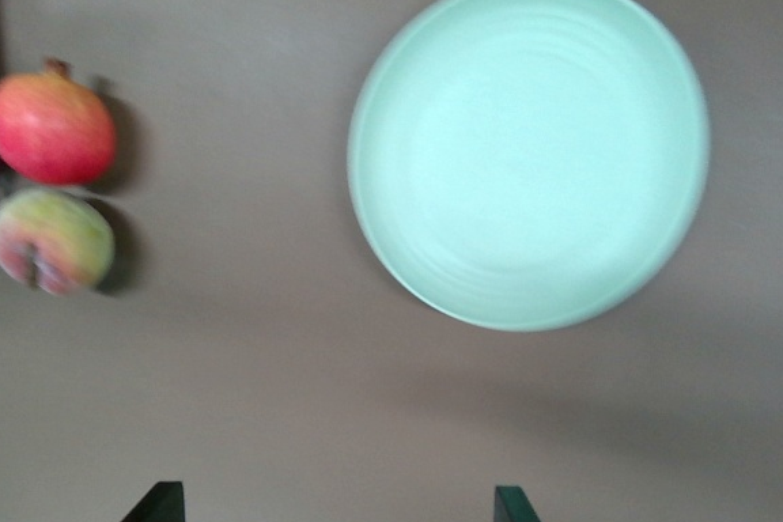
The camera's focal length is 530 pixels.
Operator: After turning this image 90 degrees to the right, is the peach in the top or bottom half?
a) top
b) bottom
Robot: a
Operator: To keep clear of the peach, which way should the gripper head, right or left, from the camera's view?
a) left
b) right
Robot: b
Operator: Scanning the photo from its right edge to its left, does the centre come before or after the green plate near (x=528, y=146)?
a) before
b) after
Robot: b
